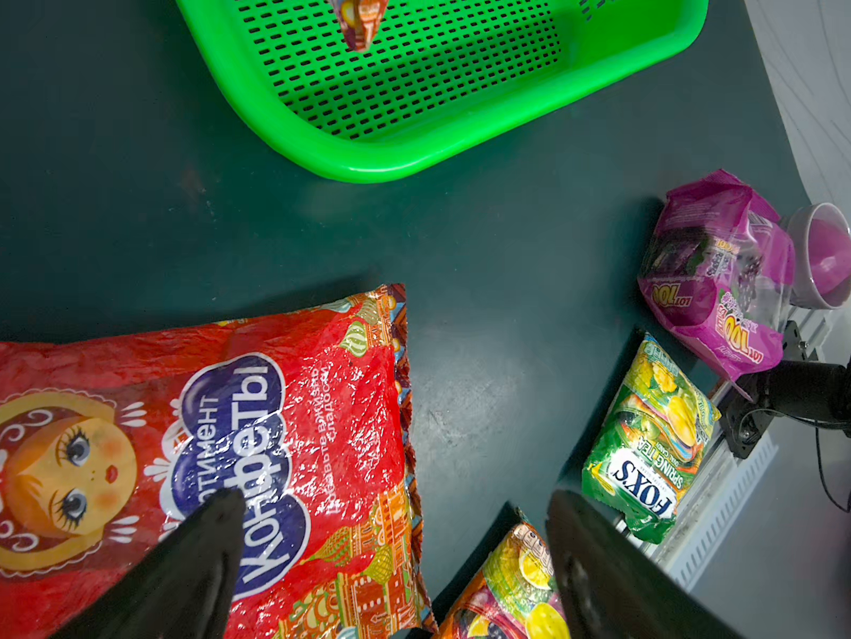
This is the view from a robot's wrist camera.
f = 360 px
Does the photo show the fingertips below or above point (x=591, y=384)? below
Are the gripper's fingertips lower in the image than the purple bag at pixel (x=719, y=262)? yes
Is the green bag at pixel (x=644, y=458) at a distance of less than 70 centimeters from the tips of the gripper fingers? yes
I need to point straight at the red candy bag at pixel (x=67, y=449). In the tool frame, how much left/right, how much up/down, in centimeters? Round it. left: 14 centimeters; down: 3 centimeters
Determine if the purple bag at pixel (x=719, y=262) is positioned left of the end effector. no
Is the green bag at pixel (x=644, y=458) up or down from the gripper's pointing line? down
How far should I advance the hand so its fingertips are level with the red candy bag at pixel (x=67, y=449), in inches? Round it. roughly 2 inches
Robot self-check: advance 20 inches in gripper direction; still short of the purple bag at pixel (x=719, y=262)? no
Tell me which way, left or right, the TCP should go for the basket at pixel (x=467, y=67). right
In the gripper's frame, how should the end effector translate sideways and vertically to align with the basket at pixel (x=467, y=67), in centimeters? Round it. right: 6 centimeters; up: 12 centimeters
